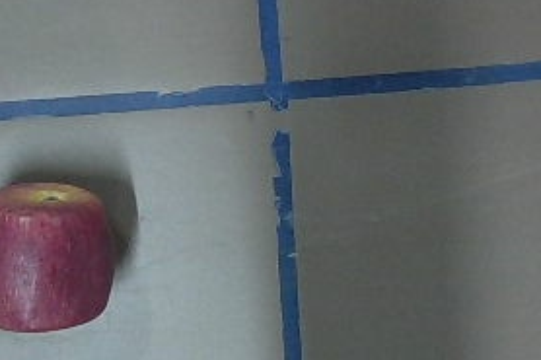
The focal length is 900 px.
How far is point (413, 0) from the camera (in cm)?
46.7
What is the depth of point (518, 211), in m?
0.489
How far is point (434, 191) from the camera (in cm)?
48.7
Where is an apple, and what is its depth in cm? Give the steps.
Position in the image: (39, 253)
Endpoints: (39, 183), (39, 331)
Apparent span = 331 − 183 = 148 px
Real span ≈ 7.5 cm
Depth = focal length × real span / apparent span = 900 × 7.5 / 148 = 45.6 cm
